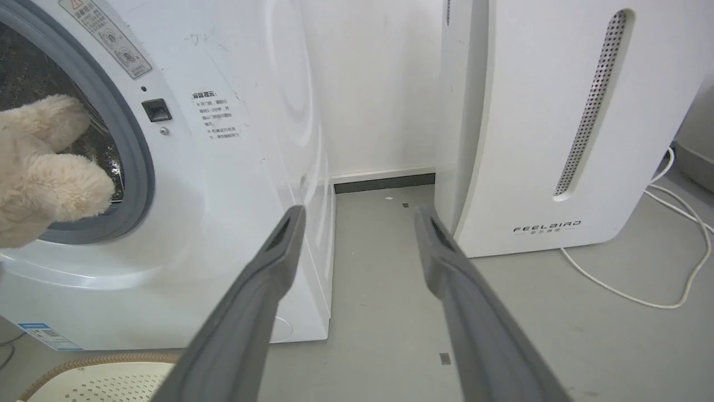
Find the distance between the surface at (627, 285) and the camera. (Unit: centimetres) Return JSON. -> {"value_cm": 55.4}
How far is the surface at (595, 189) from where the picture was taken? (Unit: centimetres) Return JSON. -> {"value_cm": 51.8}
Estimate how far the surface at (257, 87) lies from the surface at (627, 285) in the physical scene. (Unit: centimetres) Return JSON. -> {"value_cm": 78.8}
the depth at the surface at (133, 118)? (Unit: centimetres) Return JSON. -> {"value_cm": 28.5}
